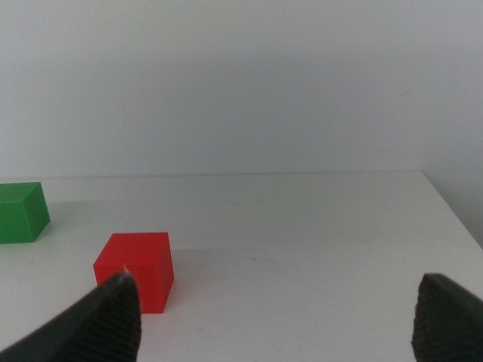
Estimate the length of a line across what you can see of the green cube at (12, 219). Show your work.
True size ≈ 7.0 cm
Edges: (11, 183), (14, 242)
Size in pixels = √((14 − 11)² + (242 − 183)²) = 59 px
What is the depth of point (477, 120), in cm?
63.4
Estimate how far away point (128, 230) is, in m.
0.517
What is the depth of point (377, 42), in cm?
59.3
